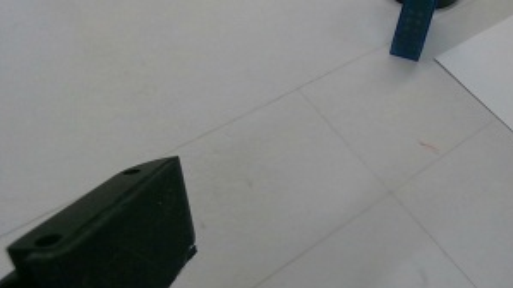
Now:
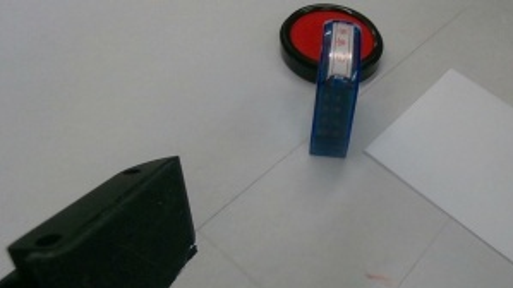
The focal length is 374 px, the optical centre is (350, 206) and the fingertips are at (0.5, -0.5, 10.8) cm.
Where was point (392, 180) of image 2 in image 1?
[453, 84]
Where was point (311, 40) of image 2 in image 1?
out of view
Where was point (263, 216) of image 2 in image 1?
[347, 89]
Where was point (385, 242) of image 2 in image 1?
[439, 124]
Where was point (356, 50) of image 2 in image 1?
out of view
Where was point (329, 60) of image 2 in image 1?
out of view
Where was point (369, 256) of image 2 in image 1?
[424, 130]
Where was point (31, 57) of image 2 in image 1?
out of view
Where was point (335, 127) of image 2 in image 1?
[414, 35]
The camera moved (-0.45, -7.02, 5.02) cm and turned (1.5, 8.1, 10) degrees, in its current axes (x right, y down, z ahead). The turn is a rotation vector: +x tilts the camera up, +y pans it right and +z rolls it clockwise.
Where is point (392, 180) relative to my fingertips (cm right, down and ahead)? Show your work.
Match in image 1: (453, 84)
Lens distortion: small
Corrected for the turn = (453, 84) rotated by (-1.5, -8.1, -10) degrees = (377, 87)
Shift in y = 87 − 180 = -93 px
Pixels from centre = 87 − 206 = -119 px
Depth = (focal length × move down − pixels from centre × move ahead) ÷ shift = (374 × (-7.02) − (-119) × 5.02) ÷ (-93) = (-2625.48 − (-597.38)) ÷ (-93) = -2028.1 ÷ (-93) = 21.8 cm
Right of the camera = (x − centre x) × depth ÷ focal length = (392 − 350) × 21.8 ÷ 374 = 2.4 cm
Down from the camera = (y − centre y) × depth ÷ focal length = (180 − 206) × 21.8 ÷ 374 = -1.5 cm
From the fingertips = (right, down, depth) − fingertips = (2.4, -1.5, 21.8) − (0.5, -0.5, 10.8) = (1.9, -1.0, 11.0) cm
Between the fingers? no
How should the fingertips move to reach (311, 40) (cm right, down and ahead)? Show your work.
Match in image 1: out of view, so can't triangulate
Depth ≈ 24.3 cm
Right of the camera = (x − centre x) × depth ÷ focal length = (311 − 350) × 24.3 ÷ 374 = -2.5 cm
Down from the camera = (y − centre y) × depth ÷ focal length = (40 − 206) × 24.3 ÷ 374 = -10.8 cm
From the fingertips = (right, down, depth) − fingertips = (-2.5, -10.8, 24.3) − (0.5, -0.5, 10.8) = (-3.0, -10.3, 13.5) cm
Between the fingers? no
